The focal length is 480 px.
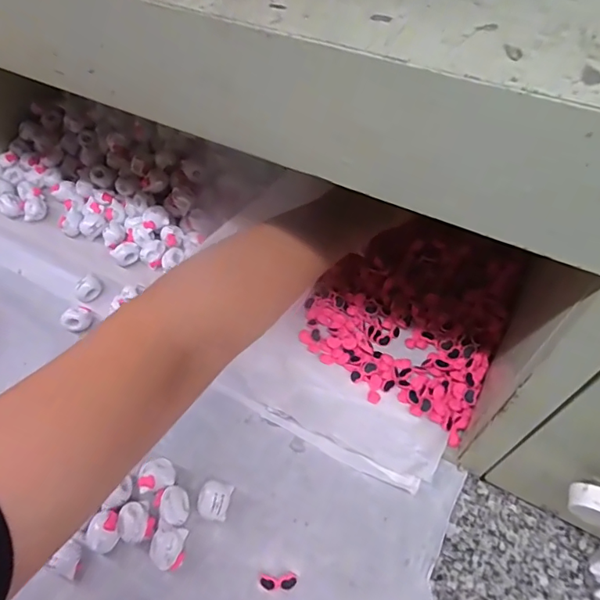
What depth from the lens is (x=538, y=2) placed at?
17.1cm

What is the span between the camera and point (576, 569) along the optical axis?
1.089 feet

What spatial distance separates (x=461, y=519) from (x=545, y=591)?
0.061 meters

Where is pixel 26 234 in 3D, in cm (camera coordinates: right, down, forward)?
(-28.7, -6.9, 47.9)

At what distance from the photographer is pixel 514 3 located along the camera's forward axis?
170 millimetres

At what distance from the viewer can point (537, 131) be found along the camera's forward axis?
14.9 centimetres

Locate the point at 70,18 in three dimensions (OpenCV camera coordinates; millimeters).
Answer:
(-107, -132, 211)

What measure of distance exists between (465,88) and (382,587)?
0.303 meters

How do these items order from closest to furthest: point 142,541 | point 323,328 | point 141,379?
point 141,379
point 142,541
point 323,328

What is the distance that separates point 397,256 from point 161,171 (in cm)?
24.2

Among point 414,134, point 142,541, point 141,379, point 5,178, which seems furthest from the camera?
point 5,178

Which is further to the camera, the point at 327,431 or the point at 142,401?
the point at 327,431

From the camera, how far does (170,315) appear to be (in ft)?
0.785

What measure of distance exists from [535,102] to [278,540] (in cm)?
30.6

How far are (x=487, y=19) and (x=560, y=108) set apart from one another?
46mm

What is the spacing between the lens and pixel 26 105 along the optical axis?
51.0 centimetres

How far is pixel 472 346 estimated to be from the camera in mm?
383

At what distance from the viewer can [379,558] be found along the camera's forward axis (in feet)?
1.077

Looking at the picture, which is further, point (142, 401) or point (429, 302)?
point (429, 302)

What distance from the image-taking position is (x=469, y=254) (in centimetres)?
42.2

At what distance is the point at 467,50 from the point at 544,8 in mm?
39

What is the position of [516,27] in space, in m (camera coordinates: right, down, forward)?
(0.072, -0.092, 0.162)

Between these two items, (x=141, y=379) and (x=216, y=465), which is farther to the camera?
(x=216, y=465)
